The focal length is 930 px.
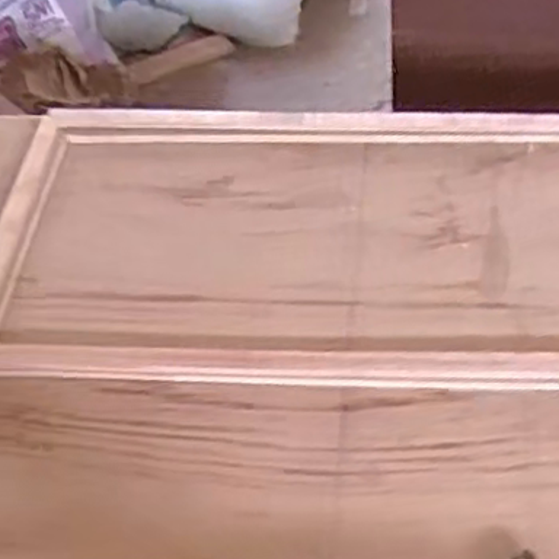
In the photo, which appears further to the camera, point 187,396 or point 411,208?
point 411,208

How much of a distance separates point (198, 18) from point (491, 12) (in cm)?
80.1

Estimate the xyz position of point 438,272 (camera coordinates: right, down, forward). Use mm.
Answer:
(140, -6, 810)

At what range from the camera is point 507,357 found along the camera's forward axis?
0.731 meters

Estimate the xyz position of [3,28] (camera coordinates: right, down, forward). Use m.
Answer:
(-0.533, -0.488, 1.830)

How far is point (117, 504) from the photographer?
0.704 m

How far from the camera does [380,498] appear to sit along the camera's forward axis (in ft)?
2.253

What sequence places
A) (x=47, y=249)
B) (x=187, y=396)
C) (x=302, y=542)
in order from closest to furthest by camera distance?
(x=302, y=542), (x=187, y=396), (x=47, y=249)

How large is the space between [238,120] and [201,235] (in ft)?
0.466

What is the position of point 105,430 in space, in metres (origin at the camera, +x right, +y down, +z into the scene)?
(-0.135, 0.117, 0.743)

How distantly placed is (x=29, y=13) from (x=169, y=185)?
1059 millimetres

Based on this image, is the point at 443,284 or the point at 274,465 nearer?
the point at 274,465

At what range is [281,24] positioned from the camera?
2032 millimetres

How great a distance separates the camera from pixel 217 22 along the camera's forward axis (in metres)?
2.008

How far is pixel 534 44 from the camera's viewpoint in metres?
1.441

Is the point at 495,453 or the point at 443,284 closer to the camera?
the point at 495,453

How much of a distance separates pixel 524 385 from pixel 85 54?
1.366 metres

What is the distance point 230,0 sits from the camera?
2.013 m

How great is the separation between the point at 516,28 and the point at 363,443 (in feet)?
3.079

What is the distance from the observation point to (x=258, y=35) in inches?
80.16

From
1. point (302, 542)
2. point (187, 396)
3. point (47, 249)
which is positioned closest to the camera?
point (302, 542)

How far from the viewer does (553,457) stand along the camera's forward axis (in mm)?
689

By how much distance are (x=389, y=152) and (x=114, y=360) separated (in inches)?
13.36
